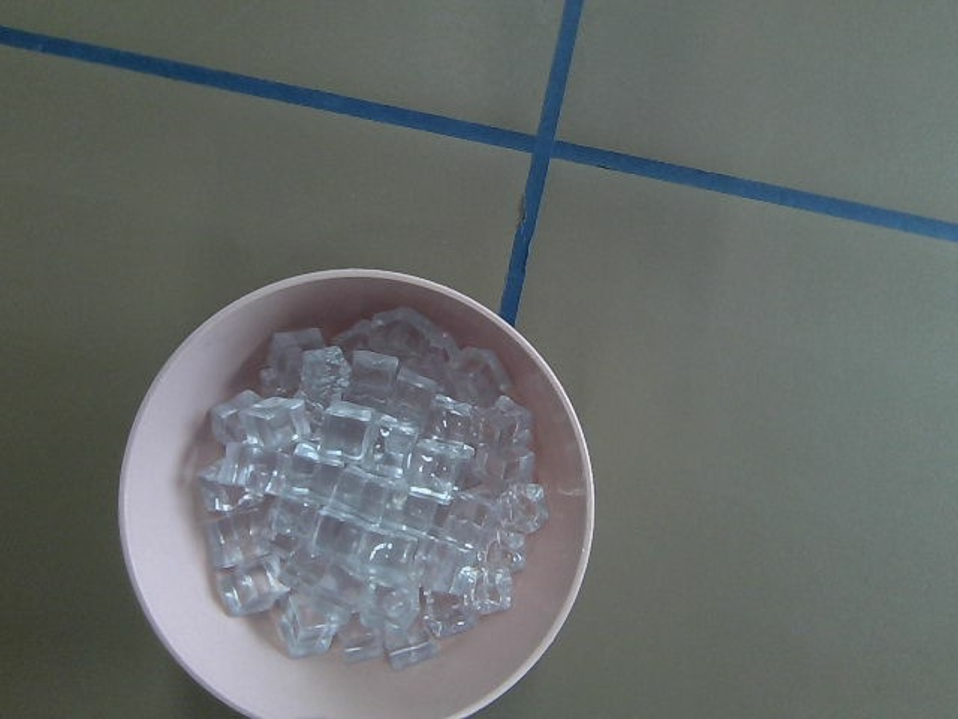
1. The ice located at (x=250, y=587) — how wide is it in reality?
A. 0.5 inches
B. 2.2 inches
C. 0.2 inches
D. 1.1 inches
D. 1.1 inches
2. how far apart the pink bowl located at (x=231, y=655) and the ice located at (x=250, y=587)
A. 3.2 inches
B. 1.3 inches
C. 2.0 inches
B. 1.3 inches
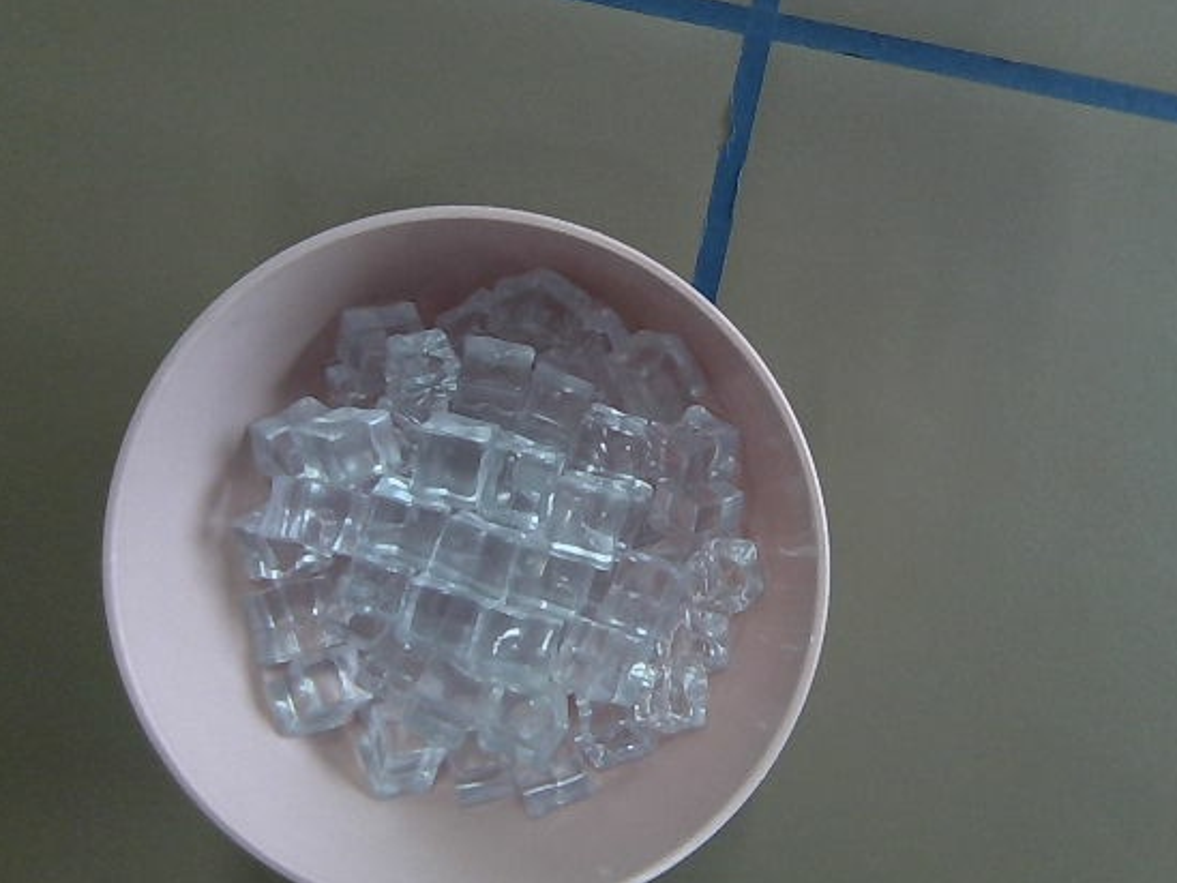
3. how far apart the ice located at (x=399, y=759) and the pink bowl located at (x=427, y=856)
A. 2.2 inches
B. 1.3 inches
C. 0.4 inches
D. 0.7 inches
B. 1.3 inches
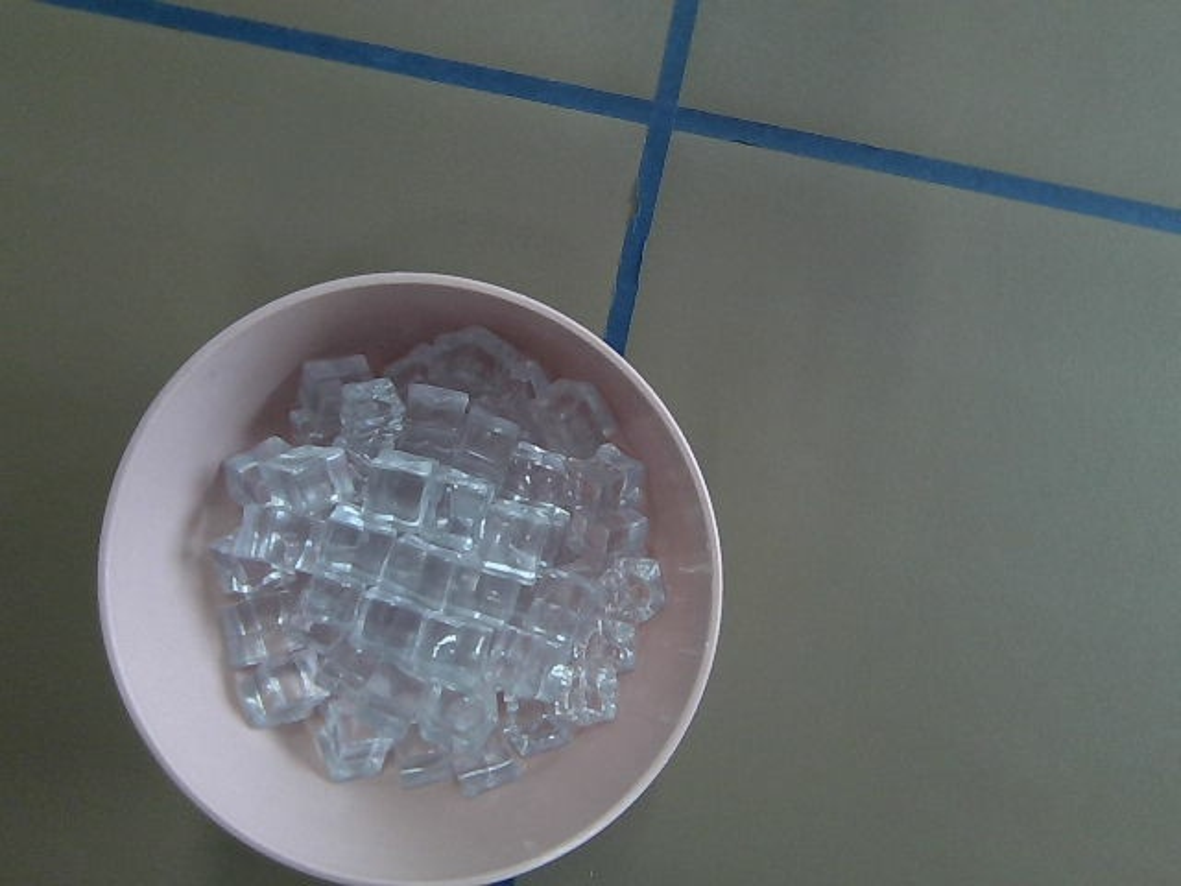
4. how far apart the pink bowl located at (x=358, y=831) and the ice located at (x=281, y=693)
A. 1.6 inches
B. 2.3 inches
B. 2.3 inches
